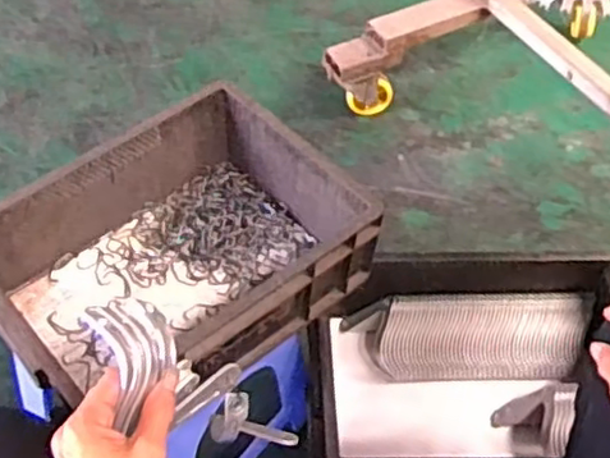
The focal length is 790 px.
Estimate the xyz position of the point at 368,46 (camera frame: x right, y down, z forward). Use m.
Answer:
(0.100, -0.292, 1.278)

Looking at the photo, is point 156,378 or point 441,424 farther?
point 441,424

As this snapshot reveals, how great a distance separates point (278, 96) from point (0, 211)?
781 mm

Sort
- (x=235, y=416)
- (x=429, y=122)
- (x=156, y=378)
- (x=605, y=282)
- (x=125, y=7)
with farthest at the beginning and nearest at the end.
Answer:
1. (x=125, y=7)
2. (x=429, y=122)
3. (x=605, y=282)
4. (x=235, y=416)
5. (x=156, y=378)

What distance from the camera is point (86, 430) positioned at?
45.0cm

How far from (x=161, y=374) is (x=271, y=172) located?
15.60 inches

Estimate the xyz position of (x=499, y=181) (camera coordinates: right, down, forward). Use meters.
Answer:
(0.309, -0.077, 1.305)

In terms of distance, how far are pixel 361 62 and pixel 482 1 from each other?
8.83 inches

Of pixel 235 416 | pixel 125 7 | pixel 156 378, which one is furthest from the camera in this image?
pixel 125 7

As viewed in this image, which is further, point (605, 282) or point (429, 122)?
point (429, 122)

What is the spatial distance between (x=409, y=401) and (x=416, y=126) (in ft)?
1.94

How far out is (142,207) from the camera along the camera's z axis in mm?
866

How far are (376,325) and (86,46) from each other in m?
0.87

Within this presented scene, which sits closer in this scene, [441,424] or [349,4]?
[441,424]

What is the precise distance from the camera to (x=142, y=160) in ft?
2.72

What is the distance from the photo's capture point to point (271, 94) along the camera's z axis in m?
1.44

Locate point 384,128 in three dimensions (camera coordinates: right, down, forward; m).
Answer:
(0.132, -0.170, 1.357)

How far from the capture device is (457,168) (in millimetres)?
1318

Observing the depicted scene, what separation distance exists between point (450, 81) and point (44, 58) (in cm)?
75.6

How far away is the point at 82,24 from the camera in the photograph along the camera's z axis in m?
1.51

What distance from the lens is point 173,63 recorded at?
146.1 centimetres

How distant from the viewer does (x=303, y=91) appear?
1440mm

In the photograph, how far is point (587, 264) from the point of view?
2.975 ft
